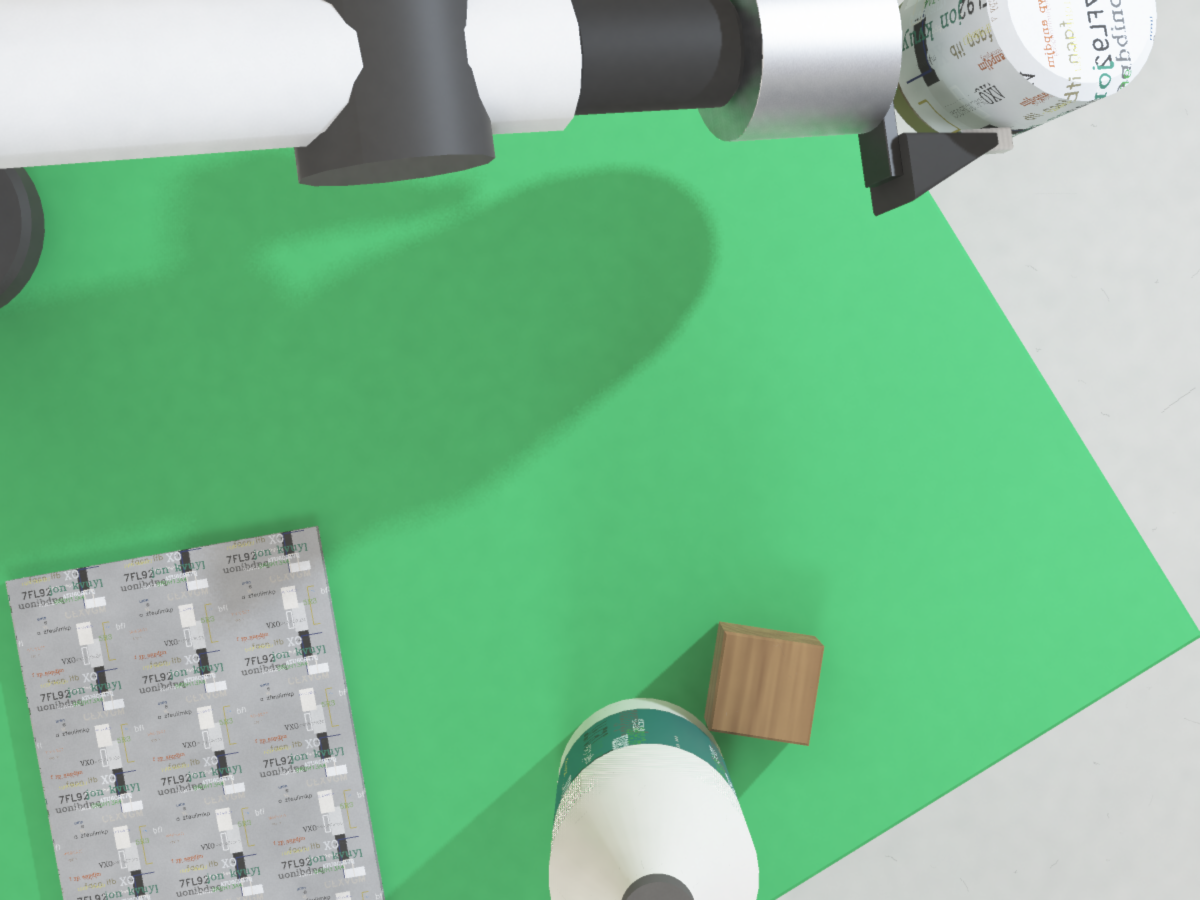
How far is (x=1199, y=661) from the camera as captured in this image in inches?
75.88

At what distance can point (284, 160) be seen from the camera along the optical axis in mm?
1160

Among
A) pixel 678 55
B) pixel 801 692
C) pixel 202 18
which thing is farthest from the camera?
pixel 801 692

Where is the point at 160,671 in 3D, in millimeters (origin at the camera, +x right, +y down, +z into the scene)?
(-227, 115, 1157)

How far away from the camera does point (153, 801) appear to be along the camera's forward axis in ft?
3.801

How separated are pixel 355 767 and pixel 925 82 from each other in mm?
465

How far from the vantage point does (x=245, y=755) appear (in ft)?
3.799

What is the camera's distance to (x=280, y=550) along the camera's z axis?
3.791 feet

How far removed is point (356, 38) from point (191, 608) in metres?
0.429

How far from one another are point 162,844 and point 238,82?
1.662 ft

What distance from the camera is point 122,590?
1156 mm

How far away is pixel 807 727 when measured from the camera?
1117 mm

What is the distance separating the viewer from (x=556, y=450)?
116.4cm

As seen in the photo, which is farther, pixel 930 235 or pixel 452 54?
pixel 930 235

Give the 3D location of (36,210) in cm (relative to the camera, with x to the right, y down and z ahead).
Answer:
(-28.8, -12.2, 114.2)

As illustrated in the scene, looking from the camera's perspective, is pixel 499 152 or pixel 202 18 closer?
pixel 202 18

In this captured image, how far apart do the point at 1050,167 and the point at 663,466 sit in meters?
0.869
